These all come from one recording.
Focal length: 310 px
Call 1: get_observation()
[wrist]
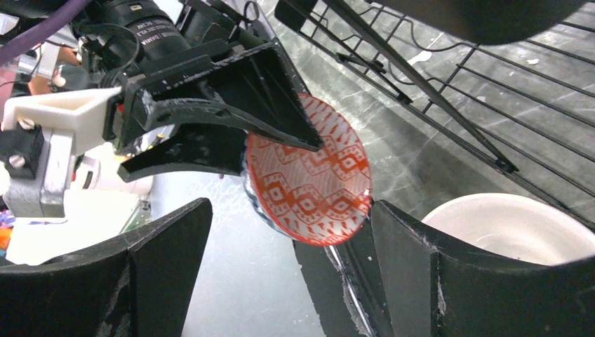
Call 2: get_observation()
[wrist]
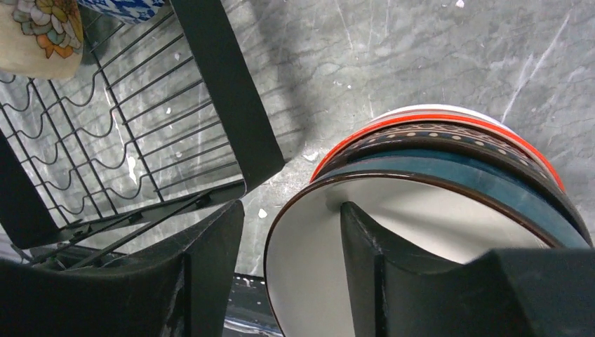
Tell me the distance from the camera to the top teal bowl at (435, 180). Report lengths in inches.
around 3.3 inches
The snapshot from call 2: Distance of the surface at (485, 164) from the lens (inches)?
around 3.7 inches
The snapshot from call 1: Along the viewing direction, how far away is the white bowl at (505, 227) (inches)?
around 7.1 inches
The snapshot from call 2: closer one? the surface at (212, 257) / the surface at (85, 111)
the surface at (212, 257)
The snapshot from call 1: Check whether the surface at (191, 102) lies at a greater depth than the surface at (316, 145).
no
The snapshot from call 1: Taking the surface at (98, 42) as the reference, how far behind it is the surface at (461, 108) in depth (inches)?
around 3.4 inches
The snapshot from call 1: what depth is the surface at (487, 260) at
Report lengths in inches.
around 2.8 inches
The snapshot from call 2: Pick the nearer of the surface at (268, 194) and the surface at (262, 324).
the surface at (268, 194)
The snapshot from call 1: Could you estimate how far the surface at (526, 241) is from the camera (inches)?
around 6.8 inches
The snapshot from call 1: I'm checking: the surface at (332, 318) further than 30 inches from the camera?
no
